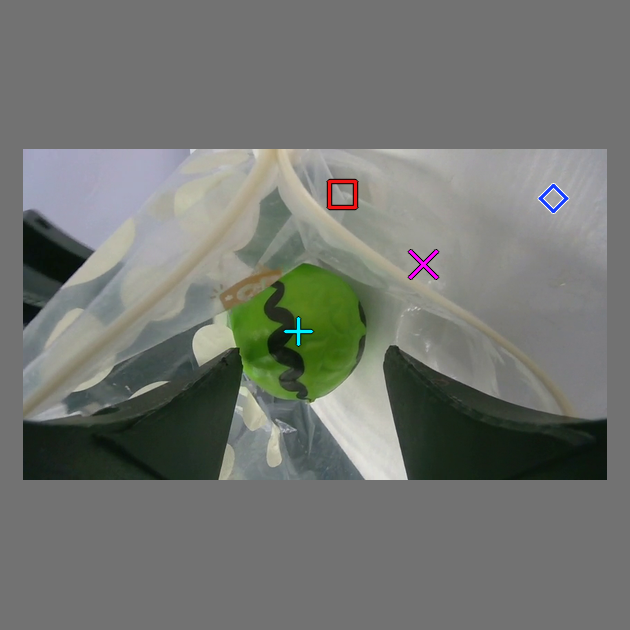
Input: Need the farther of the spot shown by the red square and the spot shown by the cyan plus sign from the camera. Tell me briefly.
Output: Looks like the spot shown by the red square.
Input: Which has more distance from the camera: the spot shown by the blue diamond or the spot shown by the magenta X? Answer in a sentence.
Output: The spot shown by the magenta X, it's more distant.
